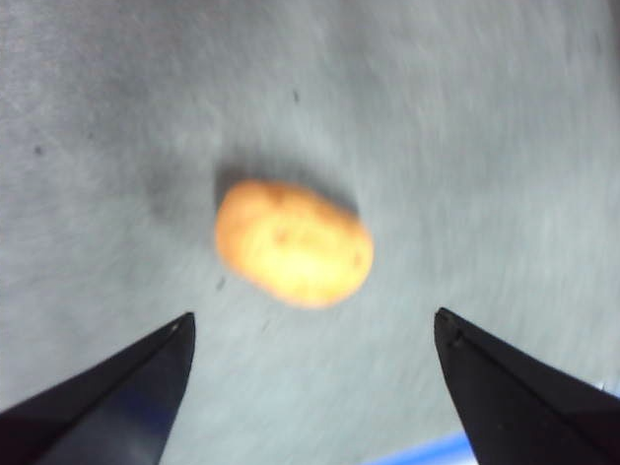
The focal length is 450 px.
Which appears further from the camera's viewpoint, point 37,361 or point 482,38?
point 482,38

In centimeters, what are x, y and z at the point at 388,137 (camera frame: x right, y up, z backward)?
(5.1, 6.2, -29.0)

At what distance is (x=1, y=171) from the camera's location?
0.817ft

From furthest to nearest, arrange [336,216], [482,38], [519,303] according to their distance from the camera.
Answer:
[519,303] → [482,38] → [336,216]

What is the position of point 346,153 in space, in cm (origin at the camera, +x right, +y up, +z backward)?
(2.3, 5.1, -28.6)

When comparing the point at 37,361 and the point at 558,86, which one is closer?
the point at 37,361

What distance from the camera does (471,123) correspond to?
30.0 cm

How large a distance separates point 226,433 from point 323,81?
235 millimetres

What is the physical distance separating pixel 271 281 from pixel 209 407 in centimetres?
11.3

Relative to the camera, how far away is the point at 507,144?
30.7cm

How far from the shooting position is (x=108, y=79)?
0.254m

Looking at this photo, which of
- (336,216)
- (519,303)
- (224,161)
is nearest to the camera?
(336,216)

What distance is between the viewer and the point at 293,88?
0.900 ft

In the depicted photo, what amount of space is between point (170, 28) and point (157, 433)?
8.91 inches

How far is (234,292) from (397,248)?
112 mm

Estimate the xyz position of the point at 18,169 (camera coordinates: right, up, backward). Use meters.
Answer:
(-0.161, 0.035, -0.251)

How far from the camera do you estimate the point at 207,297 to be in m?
0.280

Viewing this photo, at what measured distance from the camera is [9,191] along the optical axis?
0.251m

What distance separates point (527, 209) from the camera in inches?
12.47

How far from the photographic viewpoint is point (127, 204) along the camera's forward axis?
0.264m

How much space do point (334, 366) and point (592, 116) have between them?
25.4 centimetres

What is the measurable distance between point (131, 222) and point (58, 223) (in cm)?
3.9

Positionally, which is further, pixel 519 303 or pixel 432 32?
pixel 519 303
